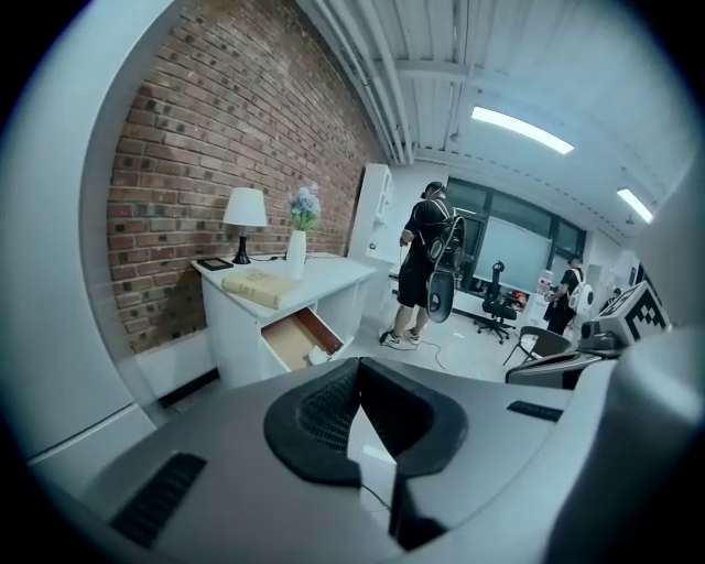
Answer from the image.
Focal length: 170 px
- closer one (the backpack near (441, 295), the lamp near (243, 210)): The lamp
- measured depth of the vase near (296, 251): 62.6 centimetres
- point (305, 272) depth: 85.0 centimetres
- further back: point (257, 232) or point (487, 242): Point (487, 242)
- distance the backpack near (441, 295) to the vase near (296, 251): 113.7 centimetres
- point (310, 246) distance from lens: 147.2 centimetres
